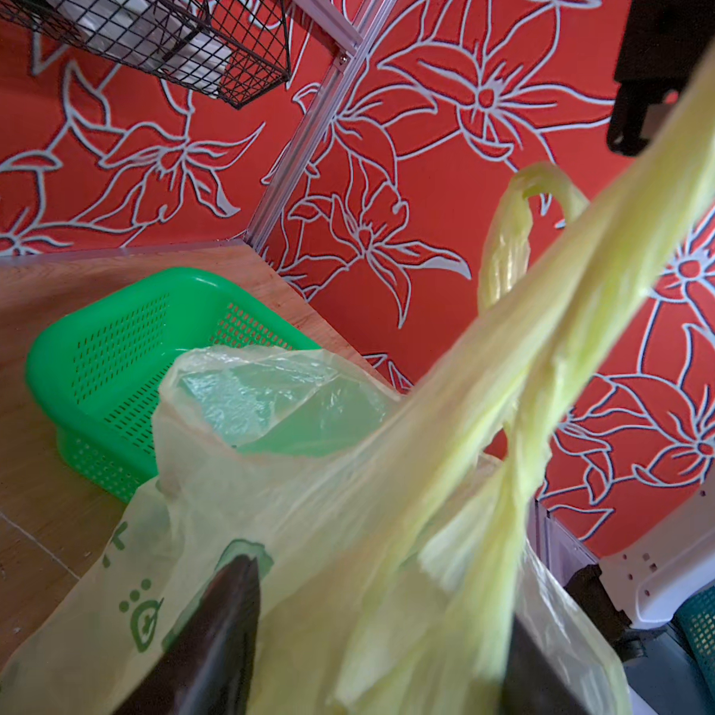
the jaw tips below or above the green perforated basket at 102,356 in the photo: below
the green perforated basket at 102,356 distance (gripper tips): 35.6 centimeters
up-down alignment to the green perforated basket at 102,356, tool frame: down by 8.3 centimeters
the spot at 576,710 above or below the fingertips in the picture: below
